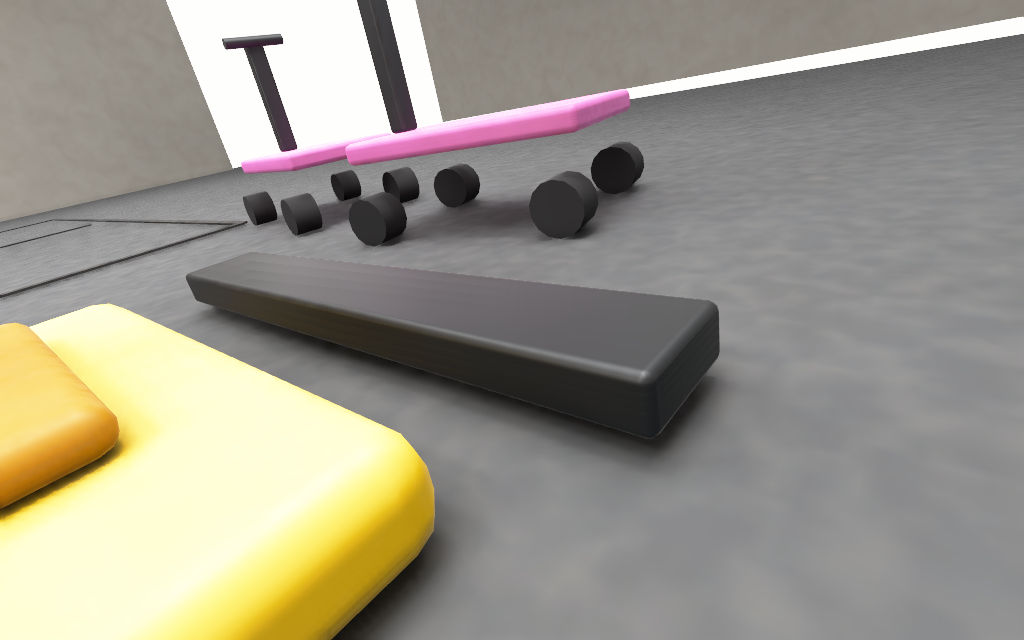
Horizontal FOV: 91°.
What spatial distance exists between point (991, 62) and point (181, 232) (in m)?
3.793

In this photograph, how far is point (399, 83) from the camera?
4.084ft

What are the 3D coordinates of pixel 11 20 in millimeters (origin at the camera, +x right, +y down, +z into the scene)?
(-7021, -4202, 7035)

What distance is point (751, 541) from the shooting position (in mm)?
305

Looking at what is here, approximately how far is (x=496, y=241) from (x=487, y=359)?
0.643m

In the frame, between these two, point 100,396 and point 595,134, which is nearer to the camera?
point 100,396

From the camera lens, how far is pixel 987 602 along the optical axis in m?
0.250

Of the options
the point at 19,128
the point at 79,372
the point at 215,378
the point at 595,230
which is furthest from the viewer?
the point at 19,128

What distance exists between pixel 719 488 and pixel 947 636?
13.0cm

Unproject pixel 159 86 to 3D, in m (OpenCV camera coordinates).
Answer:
(-5.908, -3.913, 8.404)

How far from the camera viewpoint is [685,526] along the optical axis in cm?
32.4

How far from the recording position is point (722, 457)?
373 millimetres

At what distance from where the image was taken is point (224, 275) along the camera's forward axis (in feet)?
2.892

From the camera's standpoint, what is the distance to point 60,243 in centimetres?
275.0

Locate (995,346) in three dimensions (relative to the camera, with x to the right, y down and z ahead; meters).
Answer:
(0.417, 0.023, 0.432)

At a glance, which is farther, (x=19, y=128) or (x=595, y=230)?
(x=19, y=128)

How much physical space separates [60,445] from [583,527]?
0.338 m

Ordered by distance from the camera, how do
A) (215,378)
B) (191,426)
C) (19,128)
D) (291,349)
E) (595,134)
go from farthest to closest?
(19,128), (595,134), (291,349), (215,378), (191,426)

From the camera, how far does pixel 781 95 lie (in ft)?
9.132

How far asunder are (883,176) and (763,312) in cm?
65.0

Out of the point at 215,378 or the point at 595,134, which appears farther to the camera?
the point at 595,134

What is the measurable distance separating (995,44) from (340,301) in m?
4.553

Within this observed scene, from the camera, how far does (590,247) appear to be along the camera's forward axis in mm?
902
